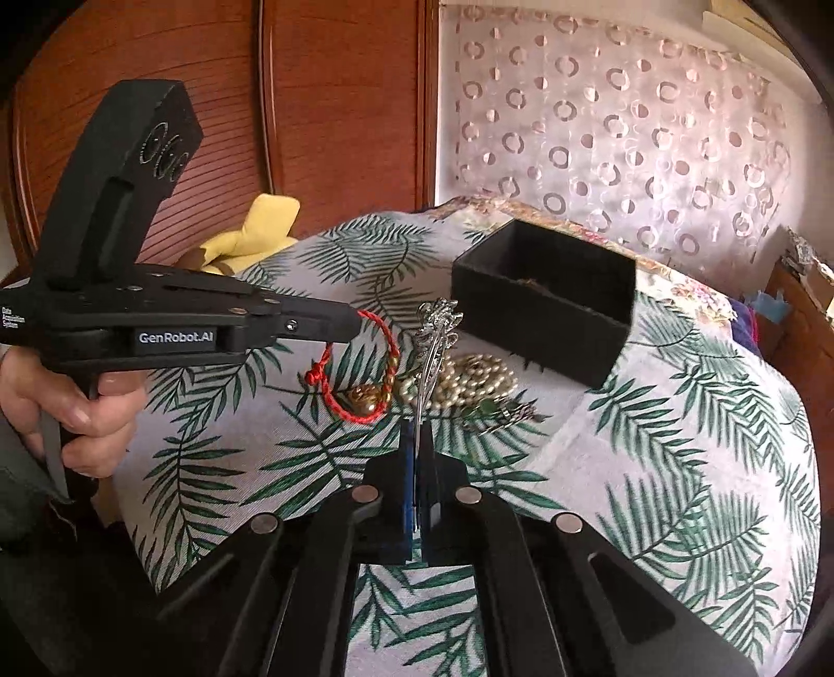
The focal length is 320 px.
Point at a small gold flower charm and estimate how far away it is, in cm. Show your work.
Position in the image: (363, 398)
Edge pixels: (347, 399), (380, 399)
Apparent size = 380 - 347 = 33 px
Real size: about 2.1 cm
Depth = focal length * real size / apparent size = 320 * 2.1 / 33 = 20.4 cm
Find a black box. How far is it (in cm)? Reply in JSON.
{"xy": [551, 297], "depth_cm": 18.2}
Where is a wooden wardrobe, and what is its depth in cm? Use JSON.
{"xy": [314, 99], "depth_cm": 69.5}
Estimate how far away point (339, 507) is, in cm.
7.1
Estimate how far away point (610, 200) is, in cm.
154.1
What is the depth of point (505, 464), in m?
0.161
